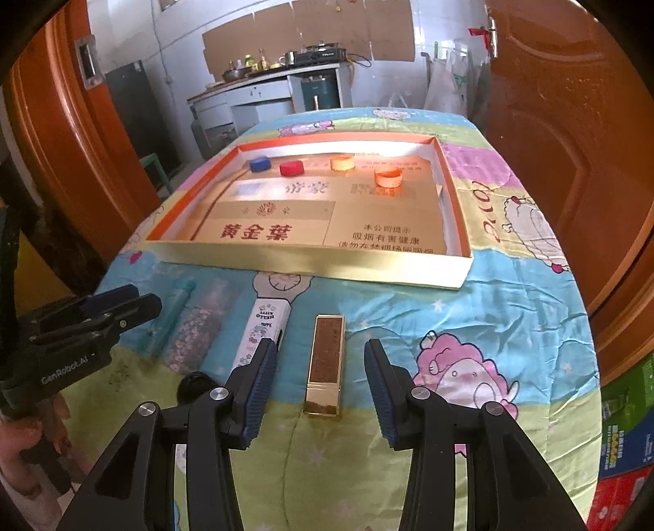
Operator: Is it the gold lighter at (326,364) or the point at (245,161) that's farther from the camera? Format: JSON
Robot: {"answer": "point at (245,161)"}
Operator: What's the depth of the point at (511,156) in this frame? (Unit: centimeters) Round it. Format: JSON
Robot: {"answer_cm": 59}
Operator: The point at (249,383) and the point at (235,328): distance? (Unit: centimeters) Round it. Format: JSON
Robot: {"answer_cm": 10}
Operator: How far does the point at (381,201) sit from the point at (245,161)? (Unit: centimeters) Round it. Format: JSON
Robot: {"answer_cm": 25}
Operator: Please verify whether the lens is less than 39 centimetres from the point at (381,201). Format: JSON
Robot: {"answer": true}
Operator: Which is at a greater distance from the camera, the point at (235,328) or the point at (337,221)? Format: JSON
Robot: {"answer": "point at (337,221)"}
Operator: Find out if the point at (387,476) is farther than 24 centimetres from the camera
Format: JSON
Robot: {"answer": false}
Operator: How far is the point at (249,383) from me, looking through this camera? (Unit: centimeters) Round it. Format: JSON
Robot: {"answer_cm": 8}
